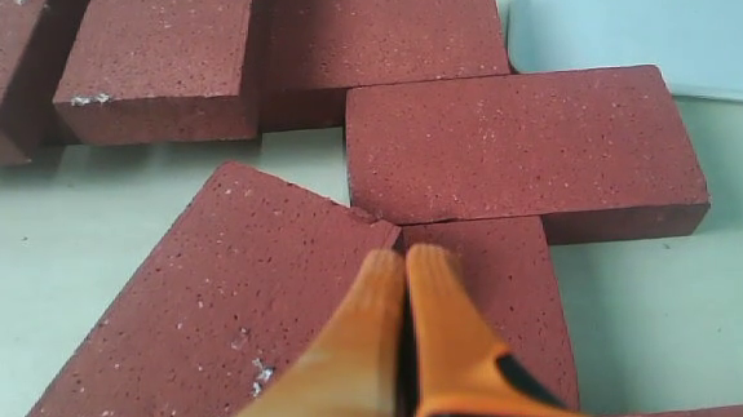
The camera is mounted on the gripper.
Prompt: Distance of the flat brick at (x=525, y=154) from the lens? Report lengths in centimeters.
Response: 43.4 centimeters

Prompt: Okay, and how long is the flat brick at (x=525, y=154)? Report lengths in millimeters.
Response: 233 millimeters

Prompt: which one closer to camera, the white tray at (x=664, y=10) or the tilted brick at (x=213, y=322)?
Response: The tilted brick

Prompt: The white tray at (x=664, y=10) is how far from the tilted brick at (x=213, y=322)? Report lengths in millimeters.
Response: 462 millimeters

